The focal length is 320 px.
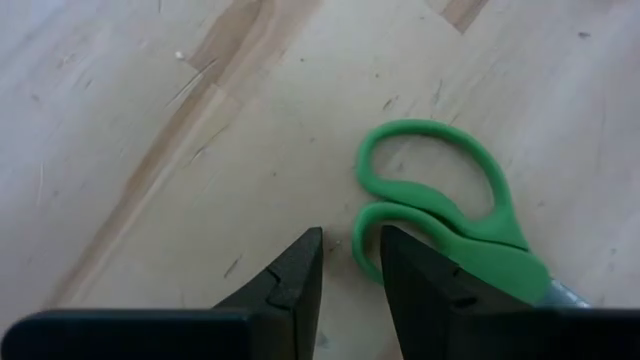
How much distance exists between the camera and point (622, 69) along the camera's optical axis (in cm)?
11.1

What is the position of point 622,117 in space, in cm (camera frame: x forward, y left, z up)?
(11.2, -10.5, 2.3)

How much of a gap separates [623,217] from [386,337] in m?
0.094

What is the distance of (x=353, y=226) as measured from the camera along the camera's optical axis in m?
0.107

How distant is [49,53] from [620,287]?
0.678 feet

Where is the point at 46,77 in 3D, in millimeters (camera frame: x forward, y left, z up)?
(99, 85, 33)

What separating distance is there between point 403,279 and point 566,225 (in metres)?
0.072

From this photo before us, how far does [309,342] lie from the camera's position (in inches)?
2.92

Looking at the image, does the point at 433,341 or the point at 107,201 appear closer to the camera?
the point at 433,341

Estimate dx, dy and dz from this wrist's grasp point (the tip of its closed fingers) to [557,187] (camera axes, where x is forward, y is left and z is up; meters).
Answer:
(0.002, -0.072, 0.018)

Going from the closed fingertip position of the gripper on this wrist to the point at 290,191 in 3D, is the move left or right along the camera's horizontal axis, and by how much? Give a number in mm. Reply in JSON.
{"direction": "left", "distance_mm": 21}

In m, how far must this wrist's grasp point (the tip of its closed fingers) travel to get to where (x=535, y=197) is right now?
0.065

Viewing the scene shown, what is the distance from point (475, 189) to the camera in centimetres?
11.0

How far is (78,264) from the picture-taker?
103mm

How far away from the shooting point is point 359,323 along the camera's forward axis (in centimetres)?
10.9

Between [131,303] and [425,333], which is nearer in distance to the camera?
[425,333]

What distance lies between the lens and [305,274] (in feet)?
0.231

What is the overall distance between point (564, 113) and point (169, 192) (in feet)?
0.444

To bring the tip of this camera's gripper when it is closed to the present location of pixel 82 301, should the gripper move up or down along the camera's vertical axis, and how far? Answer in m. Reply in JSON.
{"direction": "down", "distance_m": 0.019}

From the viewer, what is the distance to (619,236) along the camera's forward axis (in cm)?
11.4

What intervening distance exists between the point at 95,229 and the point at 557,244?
0.156m

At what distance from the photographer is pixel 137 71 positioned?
0.101m

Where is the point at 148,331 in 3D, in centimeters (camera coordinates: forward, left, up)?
(3.5, 1.9, -1.6)

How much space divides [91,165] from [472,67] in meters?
0.128
